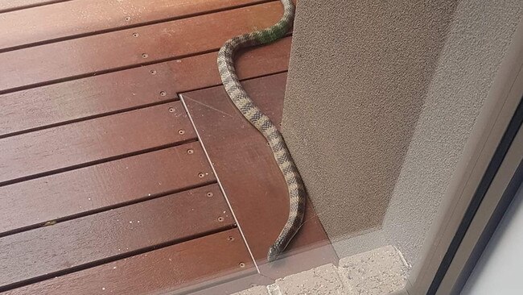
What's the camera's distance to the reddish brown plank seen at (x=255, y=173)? 1874 mm or so.
